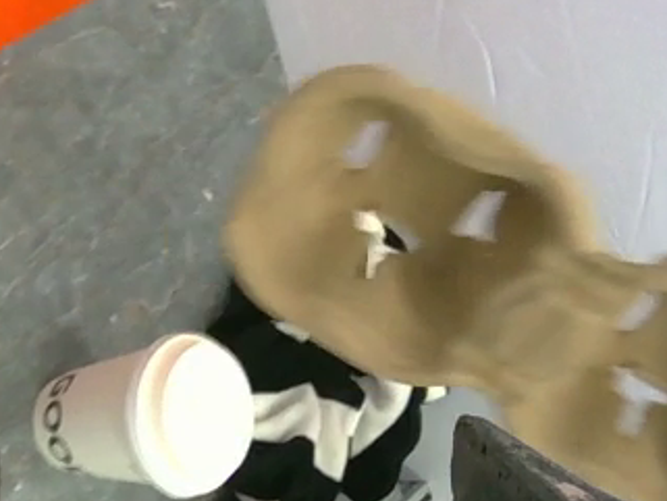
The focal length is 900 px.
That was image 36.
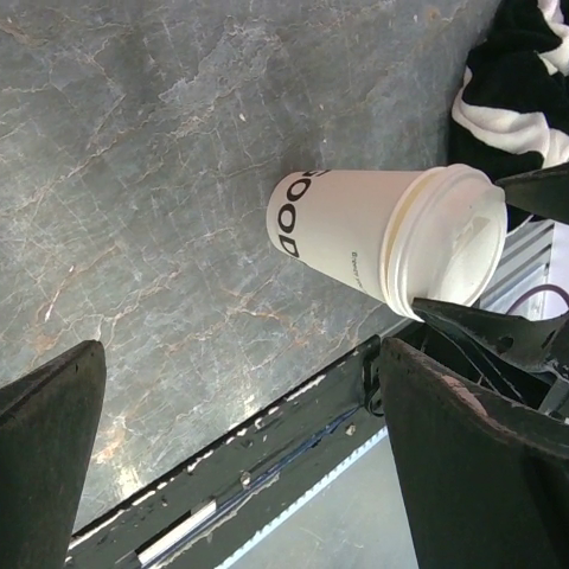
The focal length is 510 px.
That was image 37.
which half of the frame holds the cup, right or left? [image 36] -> left
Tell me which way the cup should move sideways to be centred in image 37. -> left
